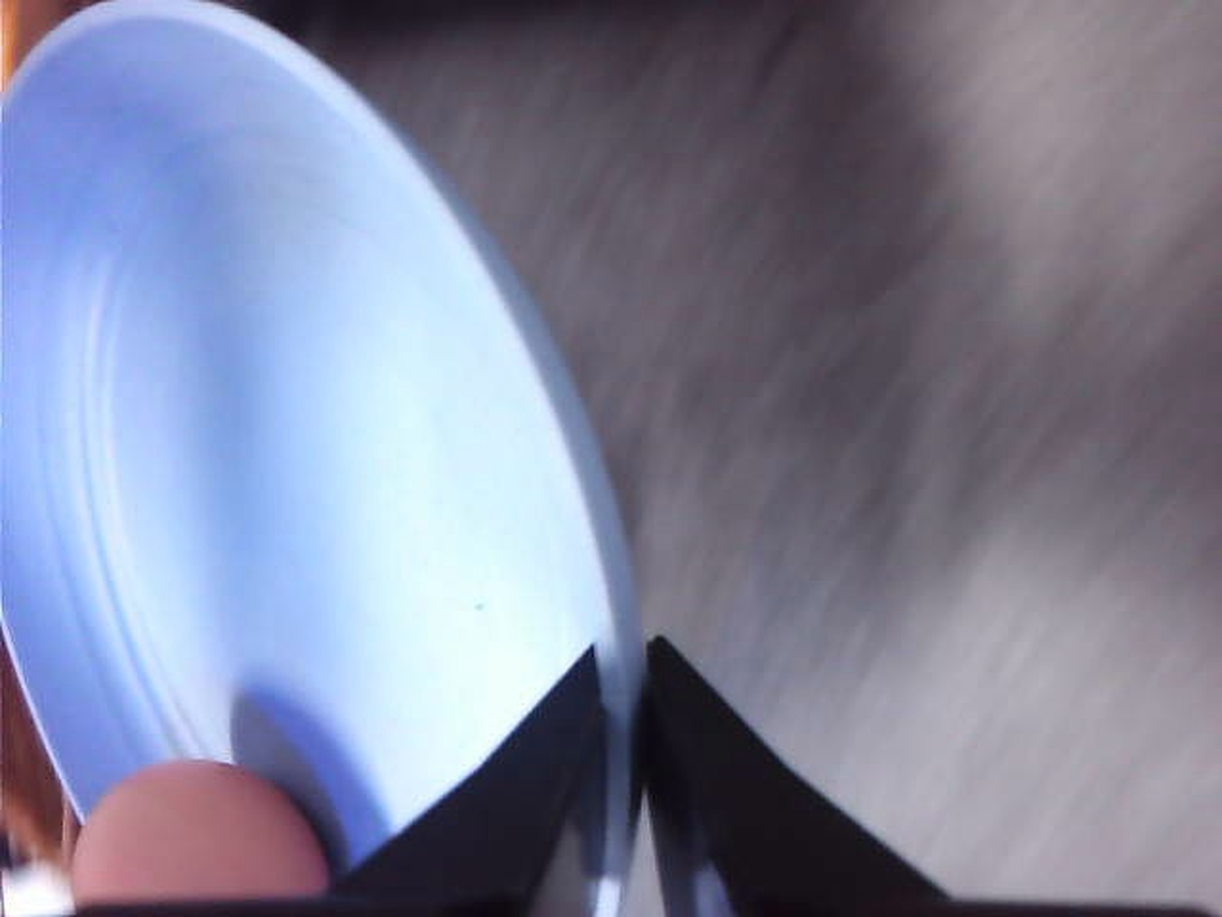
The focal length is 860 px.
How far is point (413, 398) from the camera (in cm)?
14.3
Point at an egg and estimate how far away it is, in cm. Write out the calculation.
Pixel: (188, 830)
Edges: (81, 834), (308, 826)
Span in pixels = sqrt((308 - 81)**2 + (834 - 826)**2) = 227 px
Actual span ~ 4.6 cm
Depth = focal length * actual span / span in pixels = 860 * 4.6 / 227 = 17.4 cm
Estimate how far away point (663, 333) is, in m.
0.178
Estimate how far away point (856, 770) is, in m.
0.164
